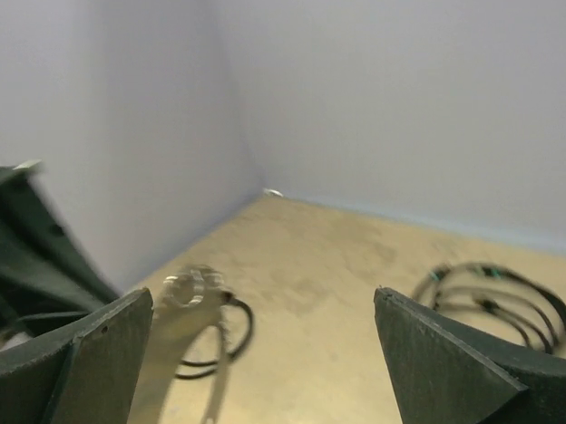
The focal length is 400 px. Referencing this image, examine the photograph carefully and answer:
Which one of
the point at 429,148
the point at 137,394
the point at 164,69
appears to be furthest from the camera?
the point at 164,69

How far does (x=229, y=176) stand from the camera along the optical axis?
100.8 centimetres

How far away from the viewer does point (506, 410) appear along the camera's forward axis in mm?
67

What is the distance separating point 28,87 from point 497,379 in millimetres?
784

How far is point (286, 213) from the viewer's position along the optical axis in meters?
0.942

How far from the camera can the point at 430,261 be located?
677 mm

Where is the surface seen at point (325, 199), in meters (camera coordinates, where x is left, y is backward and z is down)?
(-0.100, -0.954, -0.029)

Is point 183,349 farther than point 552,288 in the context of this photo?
No

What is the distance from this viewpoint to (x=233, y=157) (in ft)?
3.302

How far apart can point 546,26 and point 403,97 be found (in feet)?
0.731

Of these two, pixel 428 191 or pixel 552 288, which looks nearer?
pixel 552 288

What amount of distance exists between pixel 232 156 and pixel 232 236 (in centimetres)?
22.1

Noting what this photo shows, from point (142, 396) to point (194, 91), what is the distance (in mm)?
784

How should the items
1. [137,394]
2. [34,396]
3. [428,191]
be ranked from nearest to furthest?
[34,396] < [137,394] < [428,191]

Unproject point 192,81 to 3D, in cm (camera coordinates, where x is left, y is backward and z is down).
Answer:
(20.4, -88.1, -29.4)

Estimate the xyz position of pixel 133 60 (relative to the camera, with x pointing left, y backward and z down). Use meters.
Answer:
(0.298, -0.774, -0.303)

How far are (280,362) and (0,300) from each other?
42.0 centimetres

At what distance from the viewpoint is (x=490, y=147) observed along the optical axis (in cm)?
63.8

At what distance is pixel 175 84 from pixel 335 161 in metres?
0.386

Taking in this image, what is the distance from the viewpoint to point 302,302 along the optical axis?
2.182 ft

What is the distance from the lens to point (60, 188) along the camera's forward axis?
714 millimetres

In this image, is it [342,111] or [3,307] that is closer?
[3,307]

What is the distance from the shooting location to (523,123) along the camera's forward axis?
588mm
